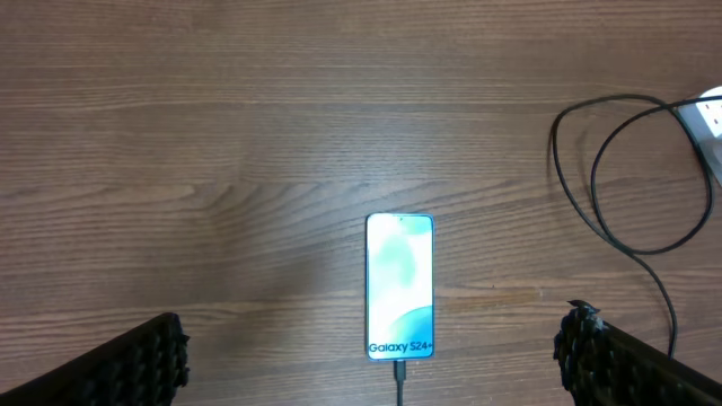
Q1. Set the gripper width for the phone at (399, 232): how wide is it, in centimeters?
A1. approximately 7.4 cm

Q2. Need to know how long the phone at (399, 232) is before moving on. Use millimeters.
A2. approximately 158 mm

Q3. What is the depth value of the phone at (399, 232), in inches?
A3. approximately 16.0 in

